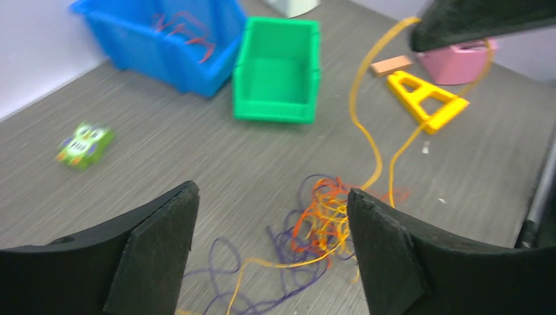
Grasp planning: width of the green plastic bin at column 277, row 71? (Unit: mm) No need to be exact.
123 mm.

The small wooden block at column 389, row 65 vs the blue bin at column 145, row 50, which is nearer the lens?
The blue bin.

Please identify which of the green owl toy at column 82, row 147 and the green plastic bin at column 277, row 71 is nearest the camera.
The green owl toy.

Find the true width of the green owl toy at column 82, row 147. (Unit: mm) No need to be exact.
54 mm.

